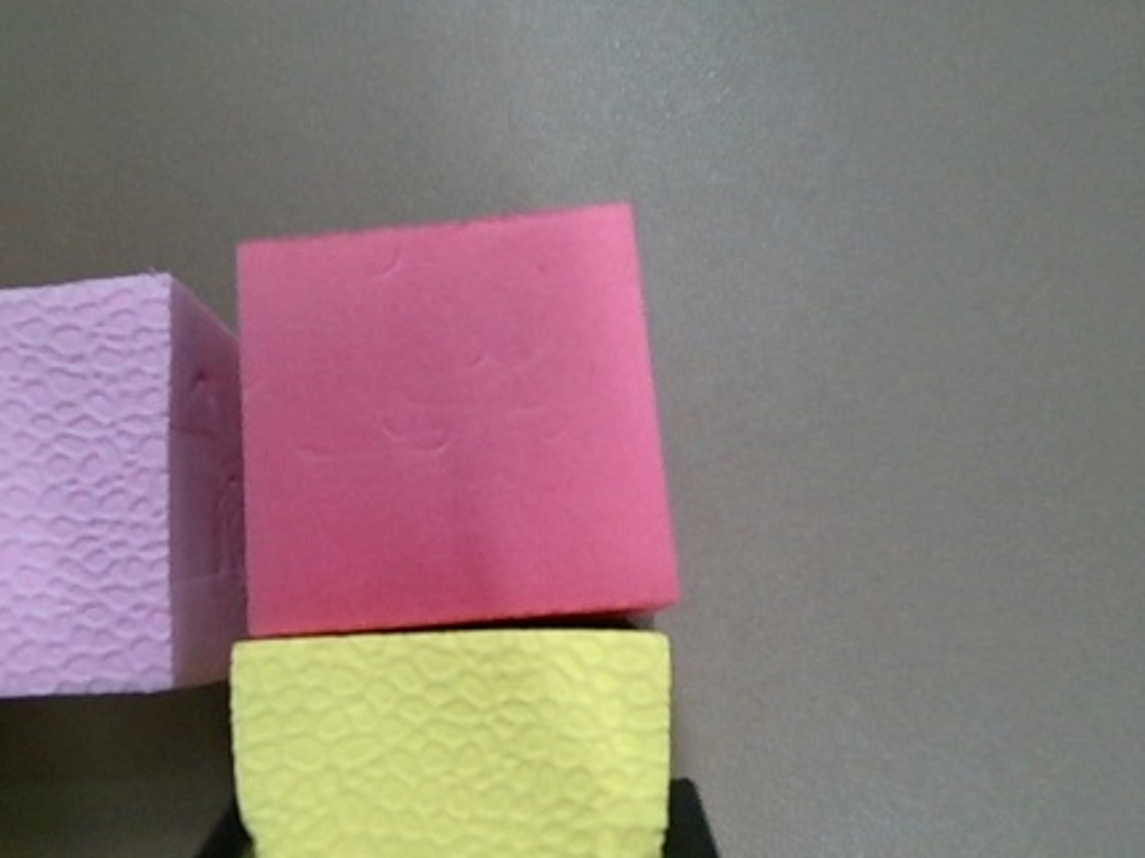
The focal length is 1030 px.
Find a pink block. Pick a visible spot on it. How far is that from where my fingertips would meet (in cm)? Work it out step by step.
Where the fingertips would meet: at (470, 827), depth ≈ 16.4 cm
Pink block: at (452, 436), depth ≈ 14.3 cm
Forward = object depth - fingertip depth = 14.3 - 16.4 = -2.1 cm
Right of the fingertips ≈ -0.1 cm
Down from the fingertips ≈ -6.2 cm
Total distance = √(forward² + right² + down²) = √((-2.1)² + (-0.1)² + (-6.2)²) = 6.5 cm
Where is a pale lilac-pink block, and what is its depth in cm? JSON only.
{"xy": [3, 474], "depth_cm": 14.0}
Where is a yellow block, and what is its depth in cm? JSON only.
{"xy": [452, 792], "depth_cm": 13.8}
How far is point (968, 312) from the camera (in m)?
0.207
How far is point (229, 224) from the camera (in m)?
0.218
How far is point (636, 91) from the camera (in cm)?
22.0
